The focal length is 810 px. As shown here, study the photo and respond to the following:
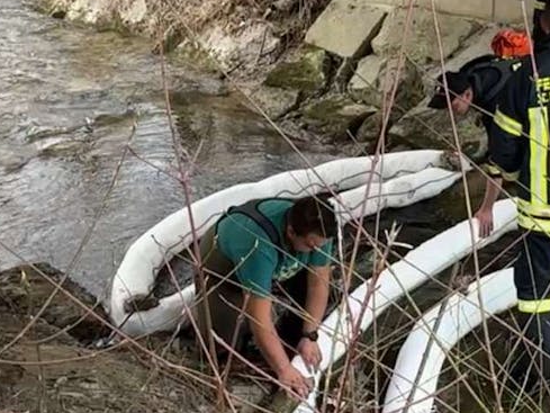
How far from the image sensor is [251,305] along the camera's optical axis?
3.33 meters

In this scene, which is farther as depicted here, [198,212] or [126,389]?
[198,212]

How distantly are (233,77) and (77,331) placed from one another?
5.05 m

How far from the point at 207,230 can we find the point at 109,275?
3.40 ft

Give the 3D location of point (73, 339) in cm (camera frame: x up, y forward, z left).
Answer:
(-66, 429, 98)

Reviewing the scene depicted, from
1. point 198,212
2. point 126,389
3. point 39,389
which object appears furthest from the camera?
point 198,212

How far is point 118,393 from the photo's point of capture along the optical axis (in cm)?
340

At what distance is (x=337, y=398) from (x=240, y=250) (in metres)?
2.01

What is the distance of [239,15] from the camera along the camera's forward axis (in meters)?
9.76

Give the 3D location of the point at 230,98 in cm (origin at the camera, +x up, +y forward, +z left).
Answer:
(114, 857, 43)

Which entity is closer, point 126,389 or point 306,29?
point 126,389

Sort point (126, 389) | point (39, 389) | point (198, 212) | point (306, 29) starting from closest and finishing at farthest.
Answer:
point (39, 389)
point (126, 389)
point (198, 212)
point (306, 29)

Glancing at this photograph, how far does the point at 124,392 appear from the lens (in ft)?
11.2

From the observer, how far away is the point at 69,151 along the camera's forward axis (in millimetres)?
7566

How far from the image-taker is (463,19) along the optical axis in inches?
312

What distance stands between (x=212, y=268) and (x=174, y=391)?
0.54m

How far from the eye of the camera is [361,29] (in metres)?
8.53

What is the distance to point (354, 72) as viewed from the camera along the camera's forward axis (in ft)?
27.1

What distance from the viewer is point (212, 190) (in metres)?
6.68

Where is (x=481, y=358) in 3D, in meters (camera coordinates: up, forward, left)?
(-0.80, 4.20, -1.10)

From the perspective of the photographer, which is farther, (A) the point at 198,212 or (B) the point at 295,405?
(A) the point at 198,212

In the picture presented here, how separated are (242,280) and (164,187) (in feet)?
11.2

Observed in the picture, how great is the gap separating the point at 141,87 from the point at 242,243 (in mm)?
6016
